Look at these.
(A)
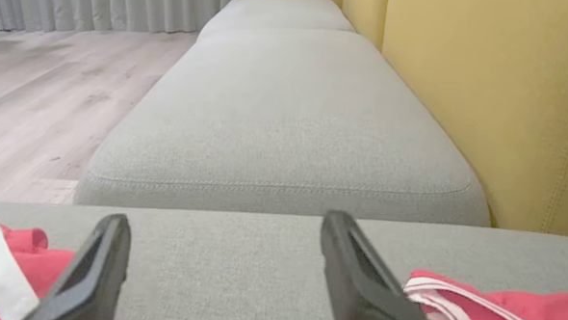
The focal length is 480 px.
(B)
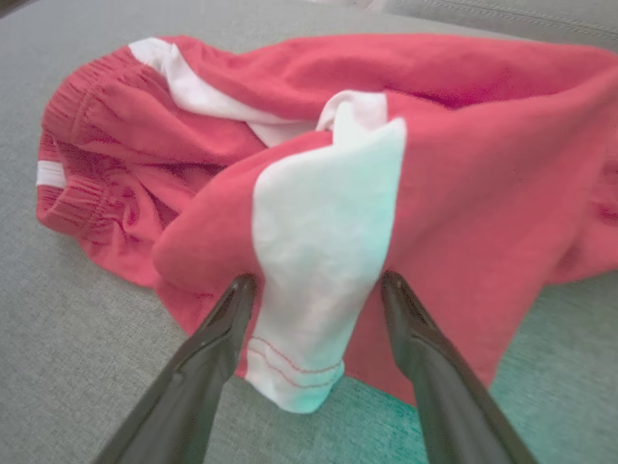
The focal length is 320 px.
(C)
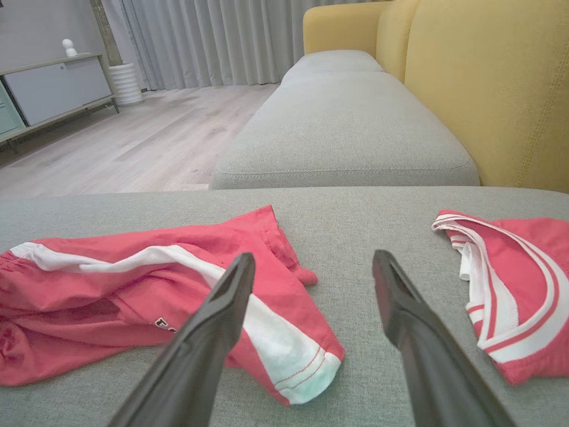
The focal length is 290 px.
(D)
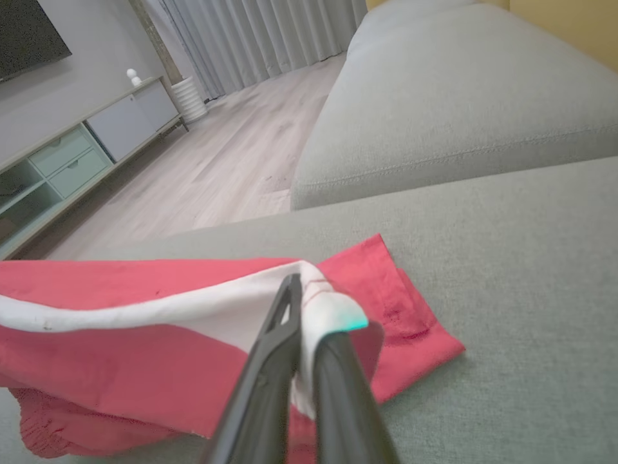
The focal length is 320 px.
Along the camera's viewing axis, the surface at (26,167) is 1719 mm out.
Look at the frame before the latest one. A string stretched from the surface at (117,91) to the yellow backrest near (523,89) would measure 3304 mm.
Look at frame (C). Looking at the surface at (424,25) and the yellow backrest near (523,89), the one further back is the surface at (424,25).
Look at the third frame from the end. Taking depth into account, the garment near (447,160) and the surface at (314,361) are 72 mm apart.
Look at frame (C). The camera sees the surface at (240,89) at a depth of 3340 mm.
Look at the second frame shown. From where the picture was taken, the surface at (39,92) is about 248 mm away.
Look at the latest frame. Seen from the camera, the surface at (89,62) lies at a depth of 2473 mm.
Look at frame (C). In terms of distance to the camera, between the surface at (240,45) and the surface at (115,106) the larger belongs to the surface at (240,45).
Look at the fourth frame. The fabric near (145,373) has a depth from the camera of 160 mm.
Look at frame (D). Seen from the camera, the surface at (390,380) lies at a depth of 183 mm.
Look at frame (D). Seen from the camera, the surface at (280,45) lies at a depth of 3354 mm.
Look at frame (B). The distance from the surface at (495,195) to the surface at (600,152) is 37 mm.
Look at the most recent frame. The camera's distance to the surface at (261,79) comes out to 3588 mm.
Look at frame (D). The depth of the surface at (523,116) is 459 mm.
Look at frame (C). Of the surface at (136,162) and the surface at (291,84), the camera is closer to the surface at (291,84).
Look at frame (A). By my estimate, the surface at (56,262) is 270 mm from the camera.
